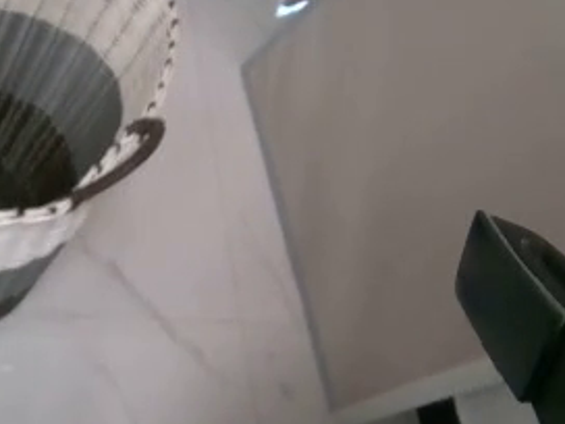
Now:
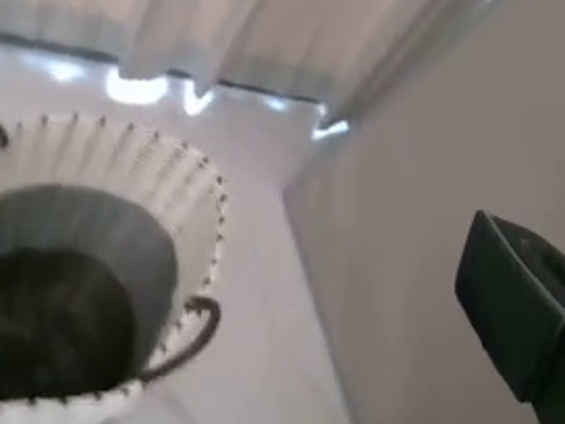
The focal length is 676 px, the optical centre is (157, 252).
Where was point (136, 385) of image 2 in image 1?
[64, 203]
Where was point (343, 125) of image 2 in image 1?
[308, 1]
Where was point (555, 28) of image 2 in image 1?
out of view
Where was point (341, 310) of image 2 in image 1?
[298, 189]
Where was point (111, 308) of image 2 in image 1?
[49, 163]
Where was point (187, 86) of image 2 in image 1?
out of view
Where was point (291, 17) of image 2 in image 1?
out of view
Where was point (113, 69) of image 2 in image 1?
out of view
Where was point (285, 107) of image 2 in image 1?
out of view
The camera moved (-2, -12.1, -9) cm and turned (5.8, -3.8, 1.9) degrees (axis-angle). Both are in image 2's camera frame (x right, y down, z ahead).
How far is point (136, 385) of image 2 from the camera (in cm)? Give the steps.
Match in image 1: (64, 203)
Lens distortion: small
Corrected for the turn = (64, 203) rotated by (-5.8, 3.8, -1.9) degrees = (109, 274)
Disparity in y = 274 - 385 = -111 px
Pixels from centre = 274 - 252 = 22 px
Depth = (focal length * move down - pixels from centre * move ahead) / disparity = (676 * (-12.1) - 22 * (-9)) / (-111) = (-8179.6 - (-198)) / (-111) = -7981.6 / (-111) = 71.9 cm
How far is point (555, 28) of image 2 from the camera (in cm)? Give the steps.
Match in image 1: out of view, so can't triangulate
Estimated depth: about 104.6 cm
